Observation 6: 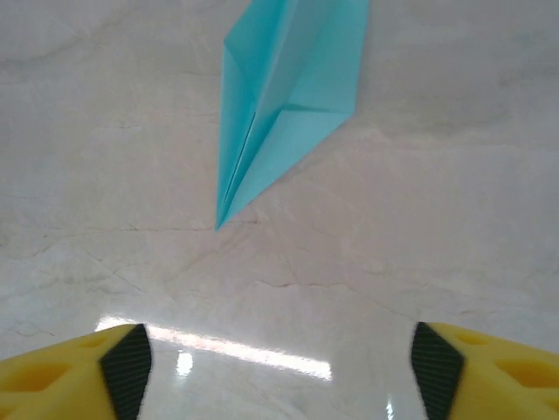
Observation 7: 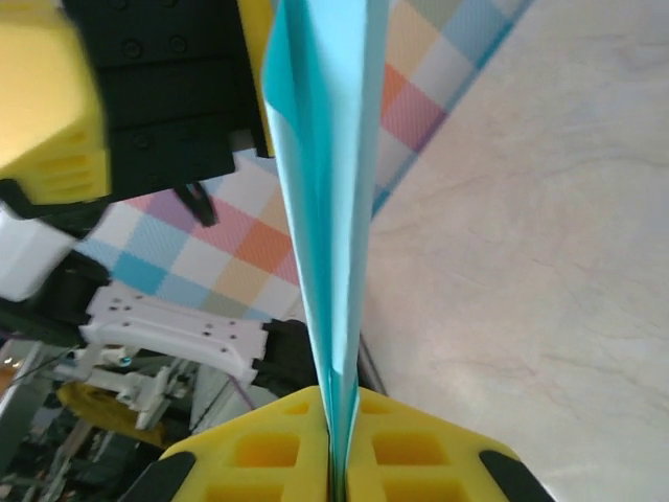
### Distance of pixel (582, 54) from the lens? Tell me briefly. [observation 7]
The z-distance from the camera to pixel (582, 54) is 486 millimeters.

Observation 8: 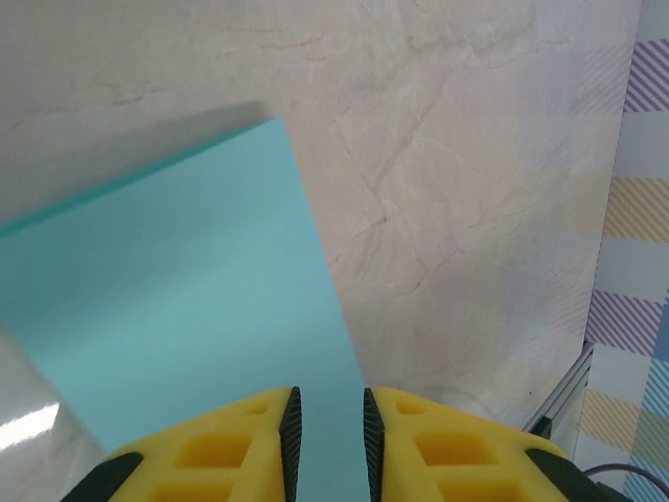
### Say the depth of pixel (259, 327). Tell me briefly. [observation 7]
The distance between the lens and pixel (259, 327) is 493 millimeters.

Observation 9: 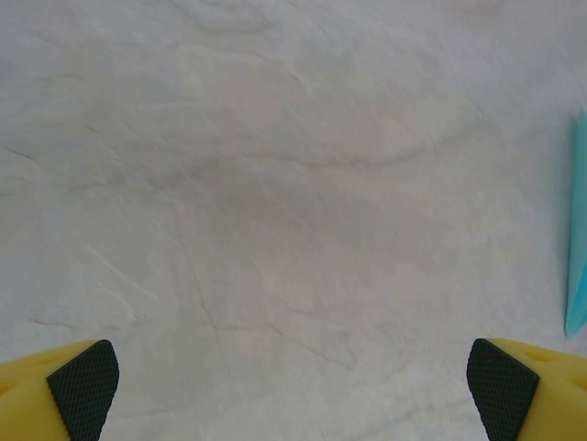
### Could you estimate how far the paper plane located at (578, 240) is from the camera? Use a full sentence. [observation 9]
In camera coordinates, the paper plane located at (578, 240) has a depth of 290 millimeters.

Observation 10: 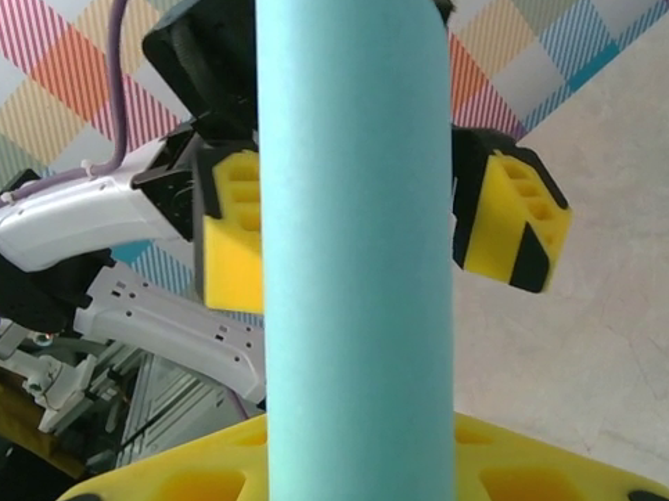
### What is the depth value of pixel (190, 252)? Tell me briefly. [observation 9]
The camera depth at pixel (190, 252) is 232 millimeters.

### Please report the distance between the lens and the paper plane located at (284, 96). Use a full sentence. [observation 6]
Judging by eye, the paper plane located at (284, 96) is 255 millimeters from the camera.

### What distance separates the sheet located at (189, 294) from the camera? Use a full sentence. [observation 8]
Judging by eye, the sheet located at (189, 294) is 123 millimeters from the camera.

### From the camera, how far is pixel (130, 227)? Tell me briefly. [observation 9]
Measured from the camera, pixel (130, 227) is 228 millimeters away.

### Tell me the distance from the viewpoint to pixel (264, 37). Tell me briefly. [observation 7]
The distance from the camera to pixel (264, 37) is 138 millimeters.

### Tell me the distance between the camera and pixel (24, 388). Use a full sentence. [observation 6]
Relative to the camera, pixel (24, 388) sits at a depth of 69 millimeters.

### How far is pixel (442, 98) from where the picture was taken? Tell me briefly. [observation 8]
Pixel (442, 98) lies at roughly 218 millimeters from the camera.

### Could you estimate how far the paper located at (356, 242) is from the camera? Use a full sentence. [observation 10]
The camera is separated from the paper located at (356, 242) by 53 millimeters.

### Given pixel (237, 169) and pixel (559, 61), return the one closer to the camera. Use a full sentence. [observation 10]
Comparing pixel (237, 169) and pixel (559, 61), the smaller distance from the camera belongs to pixel (237, 169).

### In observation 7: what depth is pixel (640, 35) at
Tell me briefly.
The depth of pixel (640, 35) is 426 millimeters.

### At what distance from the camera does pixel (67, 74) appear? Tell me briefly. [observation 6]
From the lens, pixel (67, 74) is about 270 millimeters away.

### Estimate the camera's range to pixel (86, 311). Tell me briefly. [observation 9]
The depth of pixel (86, 311) is 211 millimeters.

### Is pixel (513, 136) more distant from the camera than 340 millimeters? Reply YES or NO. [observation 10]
YES

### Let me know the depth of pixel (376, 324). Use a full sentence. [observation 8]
Seen from the camera, pixel (376, 324) lies at a depth of 215 millimeters.

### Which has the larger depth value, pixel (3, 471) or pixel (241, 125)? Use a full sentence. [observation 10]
In terms of distance to the camera, between pixel (3, 471) and pixel (241, 125) the larger belongs to pixel (3, 471).

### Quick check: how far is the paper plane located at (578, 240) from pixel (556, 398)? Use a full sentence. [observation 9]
A string stretched from the paper plane located at (578, 240) to pixel (556, 398) would measure 295 millimeters.

